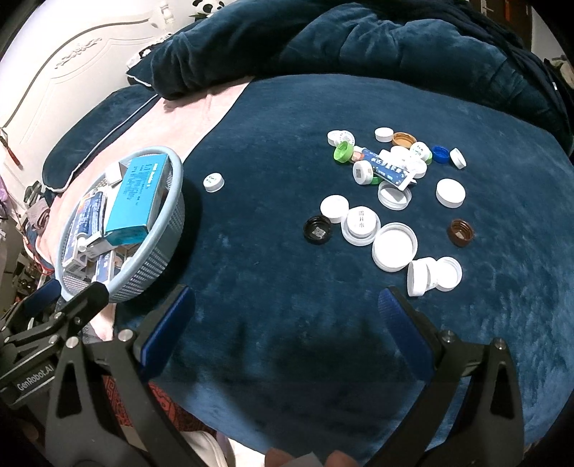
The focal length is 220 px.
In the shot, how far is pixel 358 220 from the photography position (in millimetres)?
208

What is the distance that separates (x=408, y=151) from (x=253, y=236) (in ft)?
0.791

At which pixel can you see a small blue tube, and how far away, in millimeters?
[387, 171], 231 millimeters

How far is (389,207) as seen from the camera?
0.750 ft

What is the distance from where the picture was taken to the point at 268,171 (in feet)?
1.003

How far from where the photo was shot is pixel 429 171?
0.815 feet

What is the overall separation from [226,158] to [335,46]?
16.96 inches

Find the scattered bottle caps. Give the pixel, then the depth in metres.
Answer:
(391, 201), 0.229 metres

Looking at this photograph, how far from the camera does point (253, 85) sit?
54.0 centimetres

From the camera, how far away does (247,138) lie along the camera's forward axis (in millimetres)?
375

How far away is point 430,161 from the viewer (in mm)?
255

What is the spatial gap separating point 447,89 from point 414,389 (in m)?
0.610

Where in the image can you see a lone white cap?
(213, 182)

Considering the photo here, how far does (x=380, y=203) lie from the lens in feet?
0.778

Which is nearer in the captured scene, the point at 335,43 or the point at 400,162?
the point at 400,162

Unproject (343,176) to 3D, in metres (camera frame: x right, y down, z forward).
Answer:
(0.076, -0.067, 0.271)

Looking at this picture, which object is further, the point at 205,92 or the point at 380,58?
the point at 205,92

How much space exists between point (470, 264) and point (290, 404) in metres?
0.218

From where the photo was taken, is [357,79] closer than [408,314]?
No

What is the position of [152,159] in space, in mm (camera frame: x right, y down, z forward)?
(-173, -91, 244)
